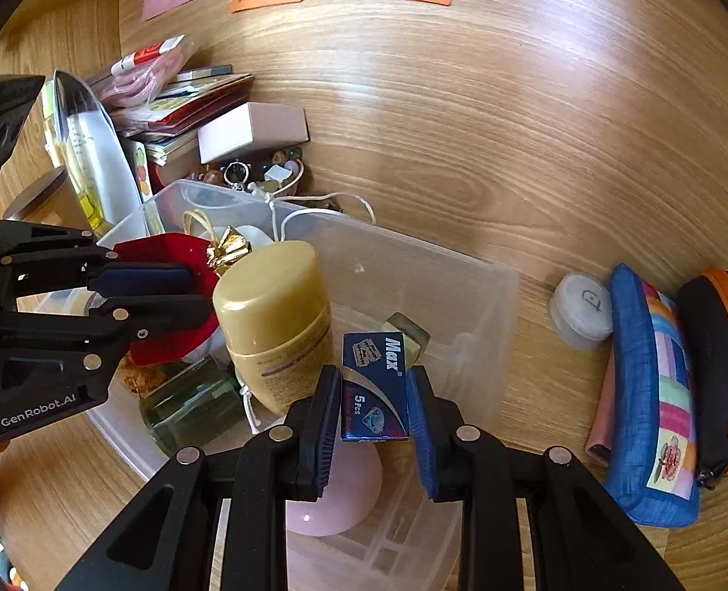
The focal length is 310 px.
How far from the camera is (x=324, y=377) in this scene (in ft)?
0.35

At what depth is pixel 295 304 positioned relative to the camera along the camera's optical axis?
95 mm

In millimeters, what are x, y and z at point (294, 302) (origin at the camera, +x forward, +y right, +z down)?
(94, -22, 2)

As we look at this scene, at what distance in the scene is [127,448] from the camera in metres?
0.13

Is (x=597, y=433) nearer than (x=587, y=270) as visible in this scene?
Yes

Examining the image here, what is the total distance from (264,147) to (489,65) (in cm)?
18.4

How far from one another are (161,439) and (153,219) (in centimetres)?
16.4

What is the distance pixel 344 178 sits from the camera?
0.27m

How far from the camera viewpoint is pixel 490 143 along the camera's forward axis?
195 millimetres

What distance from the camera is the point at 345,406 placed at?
112mm

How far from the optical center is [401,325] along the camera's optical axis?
0.539 ft

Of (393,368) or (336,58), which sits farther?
(336,58)

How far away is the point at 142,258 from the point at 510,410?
239mm

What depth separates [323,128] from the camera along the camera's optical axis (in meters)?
0.24

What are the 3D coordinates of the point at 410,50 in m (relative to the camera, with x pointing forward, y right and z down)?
(0.169, 0.033, -0.179)

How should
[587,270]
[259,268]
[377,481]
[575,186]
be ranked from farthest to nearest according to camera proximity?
[587,270]
[575,186]
[377,481]
[259,268]

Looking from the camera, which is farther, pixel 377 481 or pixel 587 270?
pixel 587 270

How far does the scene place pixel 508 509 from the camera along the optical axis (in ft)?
0.16

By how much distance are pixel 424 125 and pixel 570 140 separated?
11.3cm

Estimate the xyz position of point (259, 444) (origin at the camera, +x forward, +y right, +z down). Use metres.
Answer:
(0.072, -0.028, 0.040)

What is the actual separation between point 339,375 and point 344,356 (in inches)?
0.55

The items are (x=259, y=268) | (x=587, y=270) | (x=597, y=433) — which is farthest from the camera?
(x=587, y=270)
